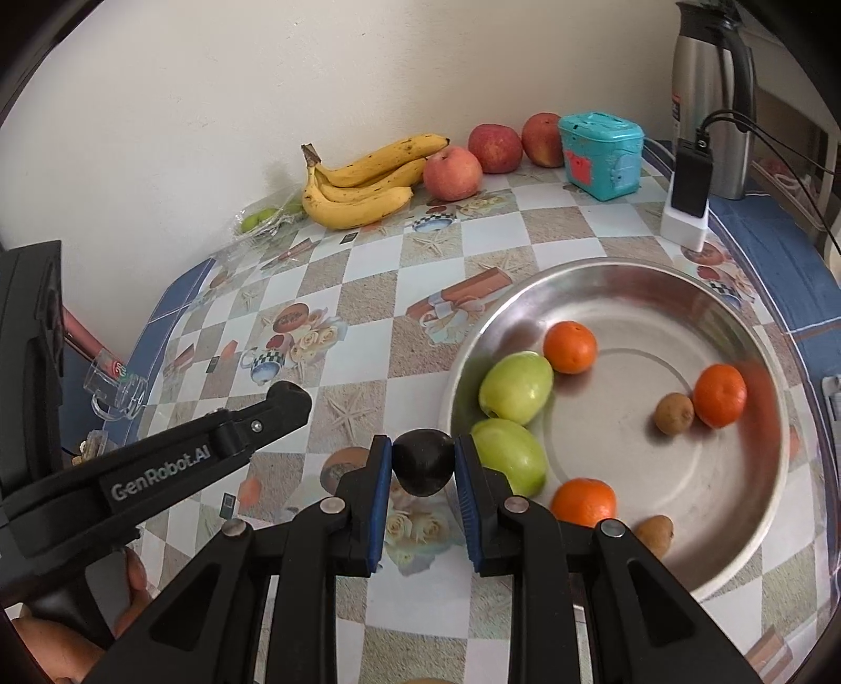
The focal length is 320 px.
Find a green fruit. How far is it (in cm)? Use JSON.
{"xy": [515, 388], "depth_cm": 17.6}
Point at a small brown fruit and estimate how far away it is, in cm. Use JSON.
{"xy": [676, 412], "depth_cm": 14.1}
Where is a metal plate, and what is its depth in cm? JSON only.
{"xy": [658, 326], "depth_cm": 19.1}
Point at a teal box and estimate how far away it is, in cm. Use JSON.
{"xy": [603, 146], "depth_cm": 22.4}
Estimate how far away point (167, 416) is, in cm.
34.5
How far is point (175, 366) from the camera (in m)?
0.402
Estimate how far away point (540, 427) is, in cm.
19.2
